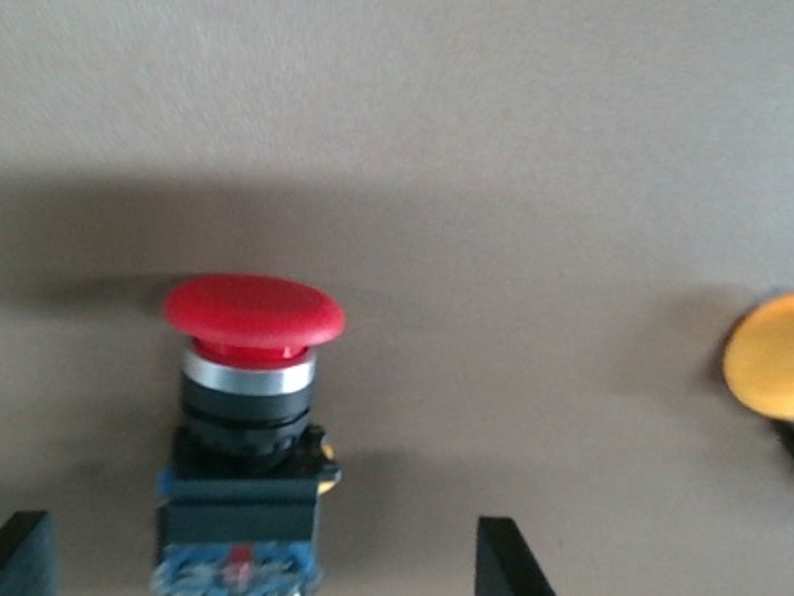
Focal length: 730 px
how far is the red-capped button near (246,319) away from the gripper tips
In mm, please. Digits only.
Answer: 51
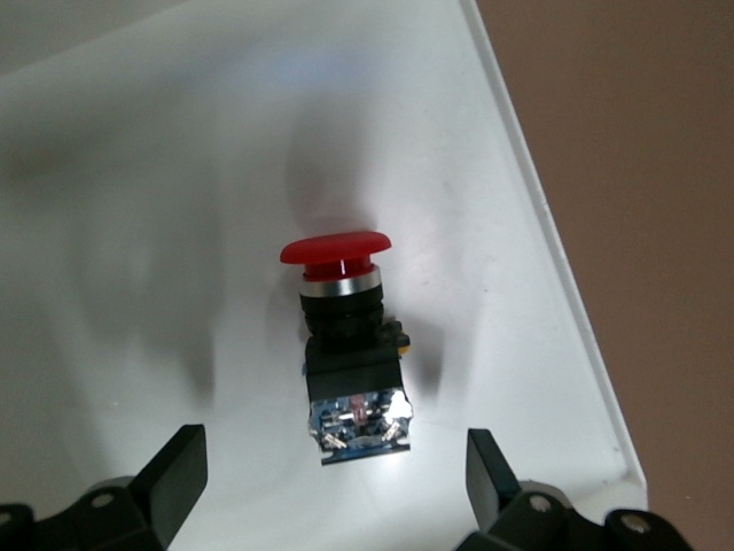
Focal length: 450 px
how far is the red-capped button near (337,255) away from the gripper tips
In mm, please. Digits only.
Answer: 68
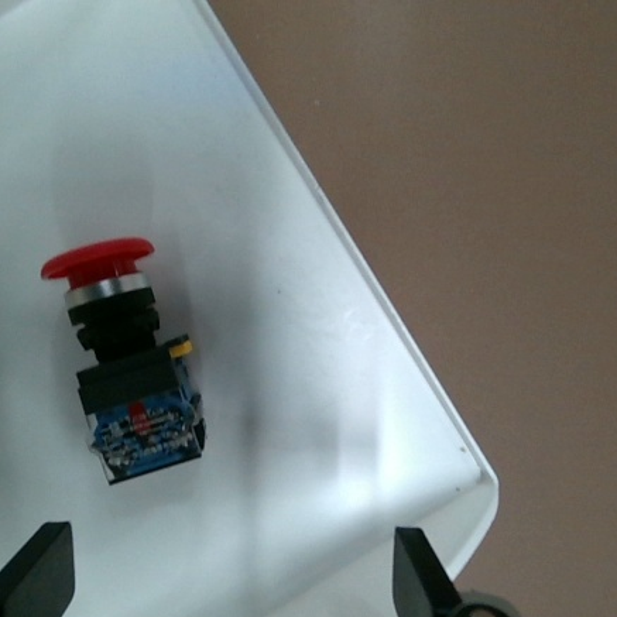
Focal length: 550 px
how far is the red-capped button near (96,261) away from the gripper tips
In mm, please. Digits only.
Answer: 102
